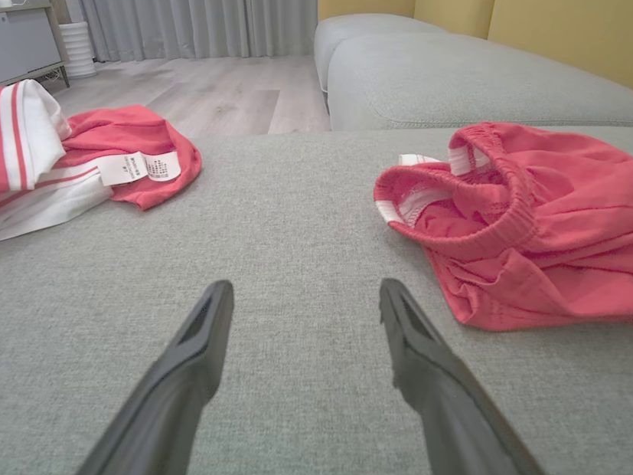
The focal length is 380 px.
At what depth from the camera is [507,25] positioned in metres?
1.362

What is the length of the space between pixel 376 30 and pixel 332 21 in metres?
0.878

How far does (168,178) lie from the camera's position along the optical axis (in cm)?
30.9

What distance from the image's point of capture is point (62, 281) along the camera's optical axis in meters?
0.216

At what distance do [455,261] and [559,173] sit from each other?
3.06 inches

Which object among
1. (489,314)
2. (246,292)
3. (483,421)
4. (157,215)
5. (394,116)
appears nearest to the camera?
(483,421)

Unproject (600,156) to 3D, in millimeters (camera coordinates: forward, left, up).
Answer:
(248, -185, 53)

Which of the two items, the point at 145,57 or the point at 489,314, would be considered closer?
the point at 489,314

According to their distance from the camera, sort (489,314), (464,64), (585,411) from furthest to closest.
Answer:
1. (464,64)
2. (489,314)
3. (585,411)

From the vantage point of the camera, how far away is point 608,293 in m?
0.168

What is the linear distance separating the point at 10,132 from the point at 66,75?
311.3 cm

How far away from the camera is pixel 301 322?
186 millimetres

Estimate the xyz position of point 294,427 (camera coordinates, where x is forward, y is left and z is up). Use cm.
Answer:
(14.6, 0.9, -7.7)

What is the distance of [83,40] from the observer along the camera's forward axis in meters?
2.745

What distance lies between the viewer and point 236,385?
160 mm

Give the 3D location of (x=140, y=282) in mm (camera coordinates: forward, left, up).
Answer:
(212, 102, -26)

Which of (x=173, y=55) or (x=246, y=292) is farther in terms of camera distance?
(x=173, y=55)

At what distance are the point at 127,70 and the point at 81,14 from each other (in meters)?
0.763

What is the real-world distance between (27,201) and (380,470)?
0.298 m

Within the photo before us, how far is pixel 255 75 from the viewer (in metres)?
2.721

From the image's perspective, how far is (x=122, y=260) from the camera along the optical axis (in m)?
0.229

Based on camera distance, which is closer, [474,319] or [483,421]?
[483,421]

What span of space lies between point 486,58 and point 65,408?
1052 millimetres
